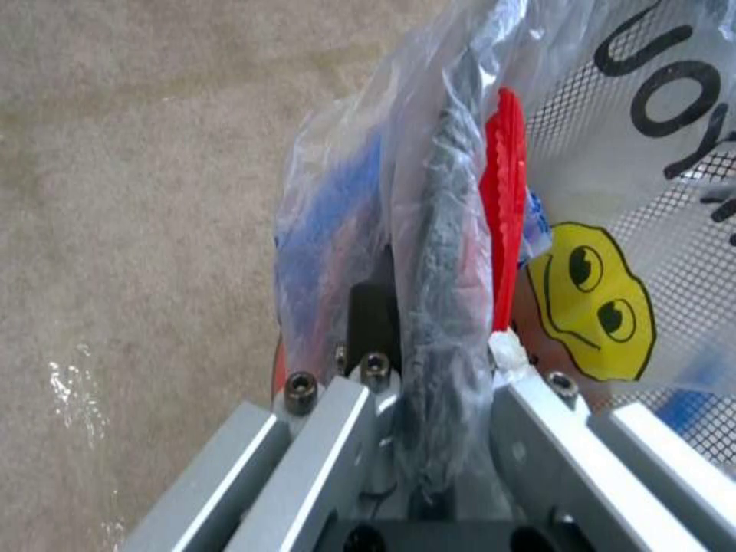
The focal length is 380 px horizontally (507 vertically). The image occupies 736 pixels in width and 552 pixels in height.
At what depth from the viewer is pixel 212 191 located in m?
0.57

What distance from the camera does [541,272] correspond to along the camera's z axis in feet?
0.73

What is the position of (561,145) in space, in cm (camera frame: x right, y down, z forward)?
(8.8, -4.3, 17.1)

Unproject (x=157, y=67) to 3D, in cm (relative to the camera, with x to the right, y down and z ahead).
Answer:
(-35.2, -25.5, 62.8)

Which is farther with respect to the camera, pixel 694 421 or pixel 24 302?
pixel 24 302

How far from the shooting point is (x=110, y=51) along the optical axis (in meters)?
0.61

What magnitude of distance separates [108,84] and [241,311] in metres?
0.35

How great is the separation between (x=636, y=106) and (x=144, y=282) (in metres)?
0.52

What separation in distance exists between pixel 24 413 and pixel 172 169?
292mm

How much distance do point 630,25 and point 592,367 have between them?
136 mm

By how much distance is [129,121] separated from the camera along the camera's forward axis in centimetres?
56.9

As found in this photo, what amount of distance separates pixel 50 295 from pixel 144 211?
0.13m

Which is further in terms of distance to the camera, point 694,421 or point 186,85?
point 186,85

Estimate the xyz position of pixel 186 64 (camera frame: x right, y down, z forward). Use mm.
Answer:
(-315, -271, 654)

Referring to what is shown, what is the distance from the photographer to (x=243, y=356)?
48.9 cm

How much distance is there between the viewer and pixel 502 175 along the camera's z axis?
0.10m

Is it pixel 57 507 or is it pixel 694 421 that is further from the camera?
pixel 57 507

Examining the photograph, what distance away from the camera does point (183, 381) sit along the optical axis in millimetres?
453

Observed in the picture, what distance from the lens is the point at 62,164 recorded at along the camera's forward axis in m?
0.51

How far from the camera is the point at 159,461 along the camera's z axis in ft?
1.35

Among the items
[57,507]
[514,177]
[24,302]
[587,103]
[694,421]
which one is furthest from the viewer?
[24,302]

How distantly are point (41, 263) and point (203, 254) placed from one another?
181 millimetres

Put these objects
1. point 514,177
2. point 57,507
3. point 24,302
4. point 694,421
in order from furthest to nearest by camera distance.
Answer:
point 24,302 > point 57,507 > point 694,421 > point 514,177
